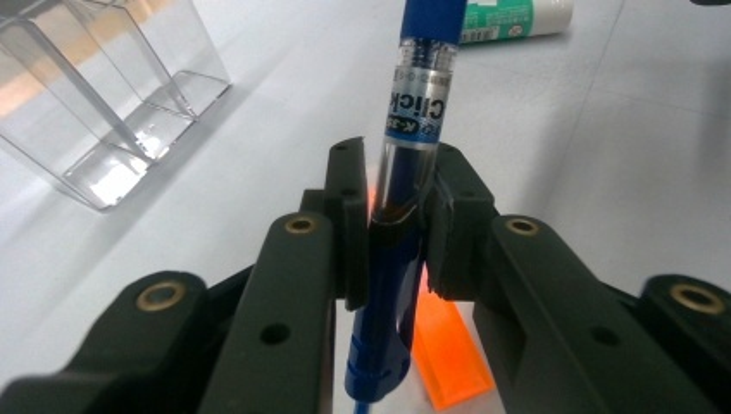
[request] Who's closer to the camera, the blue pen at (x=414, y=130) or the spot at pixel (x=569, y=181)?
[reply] The blue pen at (x=414, y=130) is nearer.
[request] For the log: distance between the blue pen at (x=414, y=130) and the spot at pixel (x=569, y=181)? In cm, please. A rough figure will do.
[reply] About 14 centimeters.
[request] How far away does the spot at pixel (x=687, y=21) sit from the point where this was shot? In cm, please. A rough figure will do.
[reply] Around 25 centimeters.
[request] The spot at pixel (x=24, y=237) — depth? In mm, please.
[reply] Estimated at 218 millimeters.
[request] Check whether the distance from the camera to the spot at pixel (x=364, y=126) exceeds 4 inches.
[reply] Yes
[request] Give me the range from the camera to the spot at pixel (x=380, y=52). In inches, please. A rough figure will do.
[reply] Depth: 11 inches.
